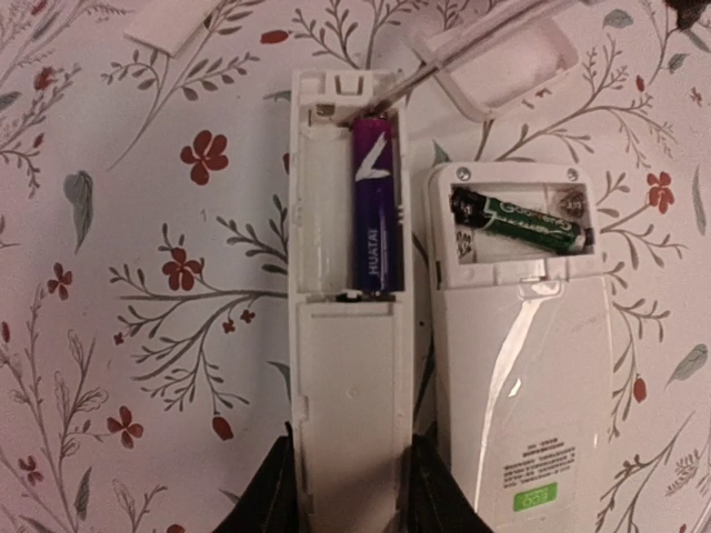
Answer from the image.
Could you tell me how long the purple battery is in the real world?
Around 4.2 centimetres long.
